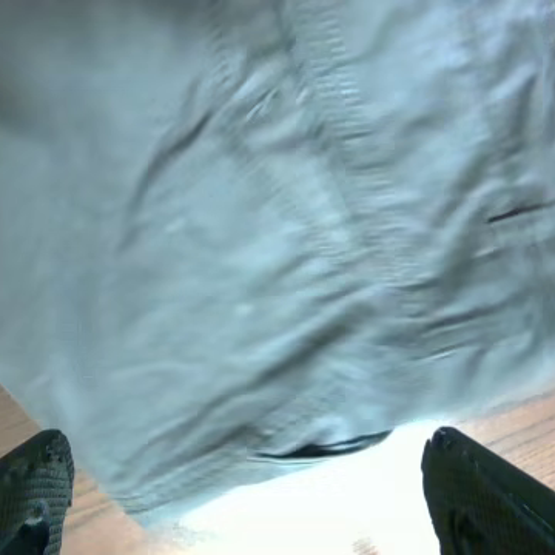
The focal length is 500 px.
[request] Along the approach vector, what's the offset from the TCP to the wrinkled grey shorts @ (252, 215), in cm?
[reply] approx. 14.3 cm
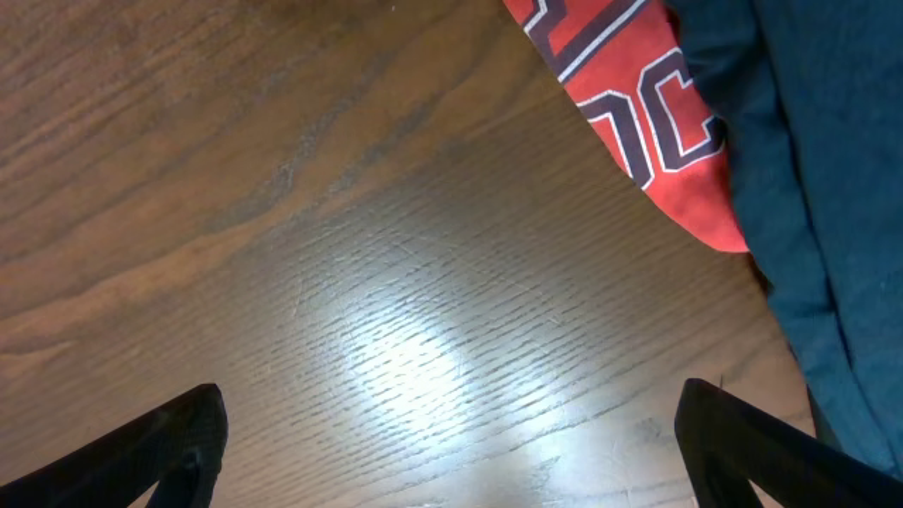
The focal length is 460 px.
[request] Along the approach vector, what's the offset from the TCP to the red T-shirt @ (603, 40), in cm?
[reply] approx. 12.5 cm
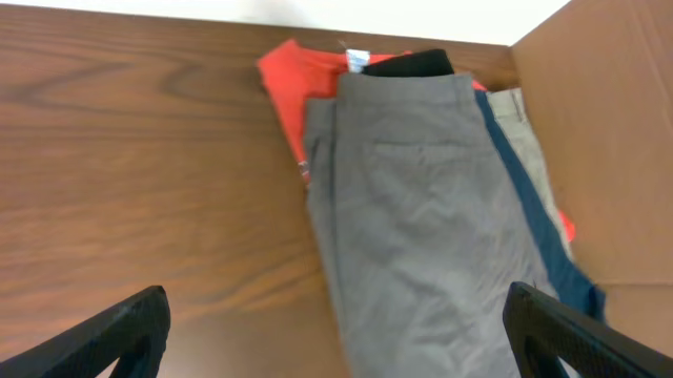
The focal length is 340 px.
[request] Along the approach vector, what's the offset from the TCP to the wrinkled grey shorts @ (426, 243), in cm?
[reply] approx. 25.9 cm
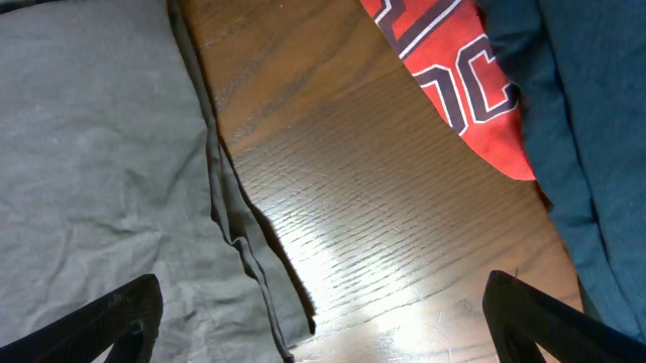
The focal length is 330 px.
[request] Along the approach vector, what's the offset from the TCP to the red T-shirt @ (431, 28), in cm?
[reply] approx. 12.5 cm
